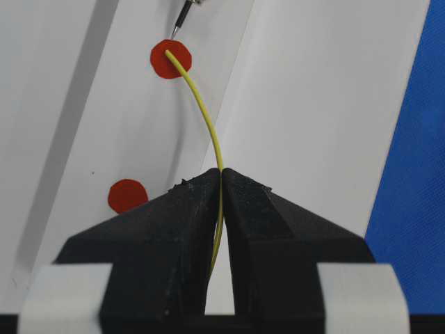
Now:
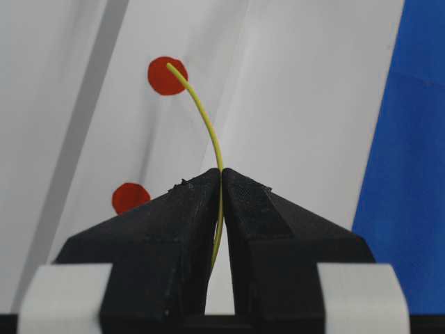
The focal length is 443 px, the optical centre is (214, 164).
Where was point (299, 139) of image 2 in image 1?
[342, 18]
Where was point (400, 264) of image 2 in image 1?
[442, 156]
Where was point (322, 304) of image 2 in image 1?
on the gripper
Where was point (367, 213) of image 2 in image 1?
[410, 101]
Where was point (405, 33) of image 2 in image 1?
out of view
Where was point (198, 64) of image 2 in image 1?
out of view
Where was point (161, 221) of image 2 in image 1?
on the gripper
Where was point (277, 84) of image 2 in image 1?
out of view
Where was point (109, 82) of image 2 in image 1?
out of view
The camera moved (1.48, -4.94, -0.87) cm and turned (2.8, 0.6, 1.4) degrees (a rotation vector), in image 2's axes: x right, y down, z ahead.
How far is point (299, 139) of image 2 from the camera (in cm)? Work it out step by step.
In image 1: (342, 18)
Lens distortion: small
Without the rotation = (342, 18) rotated by (-2.8, -0.6, -1.4) degrees = (332, 39)
Parallax in y = 39 - 139 = -100 px
Pixels from centre = 39 - 164 = -125 px
Depth = (focal length × move down - pixels from centre × move ahead) / parallax = (443 × (-4.94) - (-125) × (-0.87)) / (-100) = (-2188.42 - 108.75) / (-100) = -2297.17 / (-100) = 23.0 cm
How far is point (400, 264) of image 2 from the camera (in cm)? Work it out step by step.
In image 1: (442, 156)
Lens distortion: small
Without the rotation = (442, 156) rotated by (-2.8, -0.6, -1.4) degrees = (436, 172)
Parallax in y = 172 - 264 = -92 px
Pixels from centre = 172 - 164 = 8 px
Depth = (focal length × move down - pixels from centre × move ahead) / parallax = (443 × (-4.94) - 8 × (-0.87)) / (-92) = (-2188.42 - (-6.96)) / (-92) = -2181.46 / (-92) = 23.7 cm
